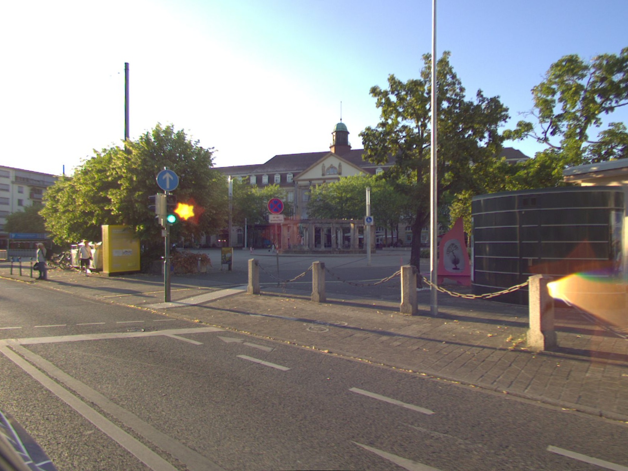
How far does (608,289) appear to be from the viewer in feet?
27.4

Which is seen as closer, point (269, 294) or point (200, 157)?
point (269, 294)

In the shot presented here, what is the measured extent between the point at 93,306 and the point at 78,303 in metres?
0.92

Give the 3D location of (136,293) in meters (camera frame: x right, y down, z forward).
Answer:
(-6.27, 1.99, 13.93)

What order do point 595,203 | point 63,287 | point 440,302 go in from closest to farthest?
point 595,203
point 440,302
point 63,287

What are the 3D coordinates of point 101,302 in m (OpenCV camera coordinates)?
(-6.52, 2.01, 12.19)

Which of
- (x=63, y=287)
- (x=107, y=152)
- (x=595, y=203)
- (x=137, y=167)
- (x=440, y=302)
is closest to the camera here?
(x=595, y=203)

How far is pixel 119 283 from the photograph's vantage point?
17117 millimetres

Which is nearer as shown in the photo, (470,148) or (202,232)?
(470,148)

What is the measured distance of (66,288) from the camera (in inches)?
637

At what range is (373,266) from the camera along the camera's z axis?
2770 cm

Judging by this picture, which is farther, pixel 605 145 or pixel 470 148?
pixel 605 145

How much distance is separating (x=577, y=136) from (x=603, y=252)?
39.8 ft

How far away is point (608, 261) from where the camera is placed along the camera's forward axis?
8.45m

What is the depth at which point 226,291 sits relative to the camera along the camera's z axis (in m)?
13.5

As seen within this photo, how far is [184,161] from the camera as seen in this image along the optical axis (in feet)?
64.2

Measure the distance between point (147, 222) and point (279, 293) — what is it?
427 inches

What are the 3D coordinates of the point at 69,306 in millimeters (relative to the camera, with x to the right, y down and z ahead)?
(-6836, 1929, 11105)

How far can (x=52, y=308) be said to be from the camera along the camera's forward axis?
10682 millimetres

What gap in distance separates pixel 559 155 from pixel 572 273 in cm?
1267

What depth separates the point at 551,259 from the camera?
28.7 feet

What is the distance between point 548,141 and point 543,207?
13.9 m

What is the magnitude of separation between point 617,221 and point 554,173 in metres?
11.1
